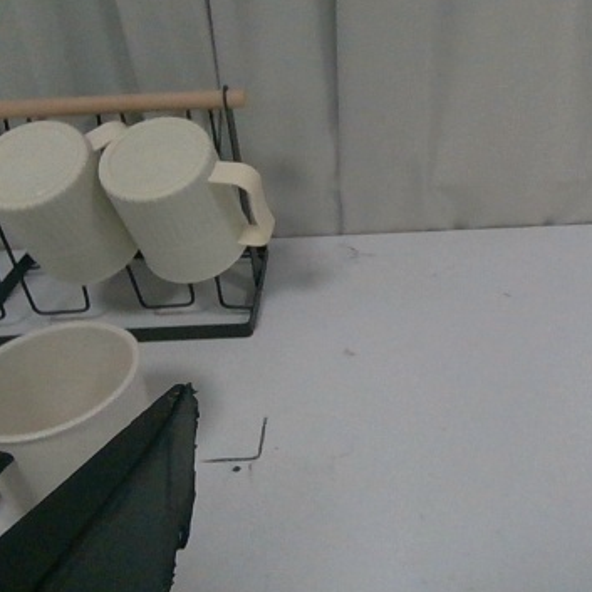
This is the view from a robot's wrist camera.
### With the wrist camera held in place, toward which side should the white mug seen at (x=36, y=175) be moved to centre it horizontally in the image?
right

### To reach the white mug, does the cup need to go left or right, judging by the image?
left

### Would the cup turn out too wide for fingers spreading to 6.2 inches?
no

